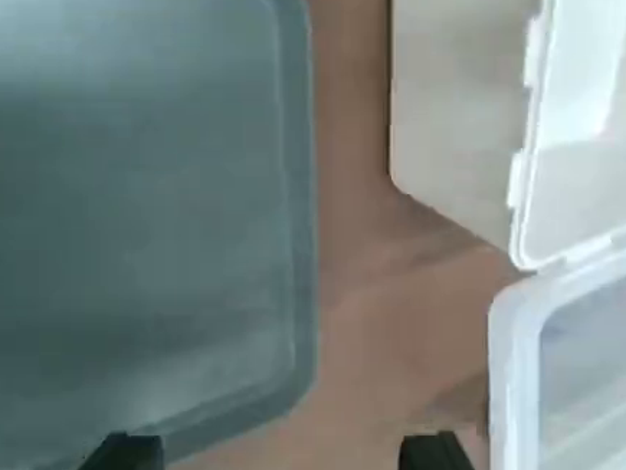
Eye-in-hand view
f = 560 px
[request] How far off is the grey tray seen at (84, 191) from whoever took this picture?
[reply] about 24.2 centimetres
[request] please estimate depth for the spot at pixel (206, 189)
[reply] about 27.2 centimetres
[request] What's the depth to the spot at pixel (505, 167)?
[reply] about 23.8 centimetres
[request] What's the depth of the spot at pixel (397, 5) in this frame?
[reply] about 28.1 centimetres
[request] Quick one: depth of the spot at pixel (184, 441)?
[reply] about 31.4 centimetres
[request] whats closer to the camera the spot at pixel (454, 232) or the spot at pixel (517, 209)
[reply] the spot at pixel (517, 209)
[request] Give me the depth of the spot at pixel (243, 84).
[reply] about 26.4 centimetres
